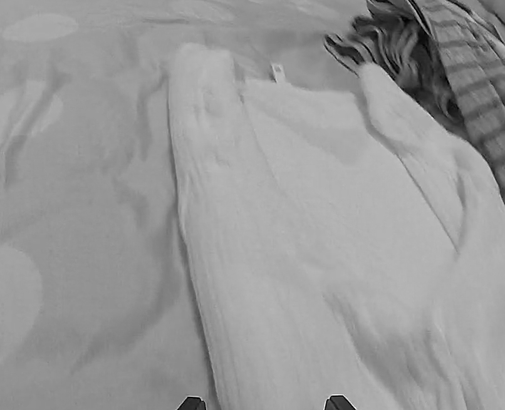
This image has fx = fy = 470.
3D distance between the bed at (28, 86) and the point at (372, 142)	0.275 metres.
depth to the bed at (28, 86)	0.322 metres.
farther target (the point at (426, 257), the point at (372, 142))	The point at (372, 142).
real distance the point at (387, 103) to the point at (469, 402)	0.262 metres.
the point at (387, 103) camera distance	0.387 metres.
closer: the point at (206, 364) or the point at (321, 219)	The point at (206, 364).
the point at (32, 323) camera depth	0.194 metres.
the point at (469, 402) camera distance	0.200 metres.
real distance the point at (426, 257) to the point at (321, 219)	0.074 metres.
